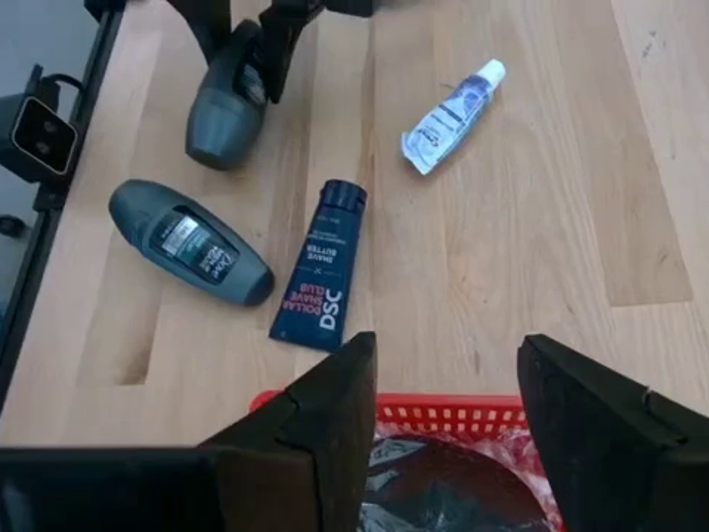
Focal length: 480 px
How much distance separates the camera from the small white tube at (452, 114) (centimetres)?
32.0 centimetres.
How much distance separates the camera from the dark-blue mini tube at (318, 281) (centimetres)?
29.2 centimetres.
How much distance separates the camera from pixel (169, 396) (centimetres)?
29.7 centimetres.
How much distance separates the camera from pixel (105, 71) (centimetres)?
42.9 centimetres.
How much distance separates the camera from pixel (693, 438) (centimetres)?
5.6 centimetres.
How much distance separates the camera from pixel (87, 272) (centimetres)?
34.6 centimetres.
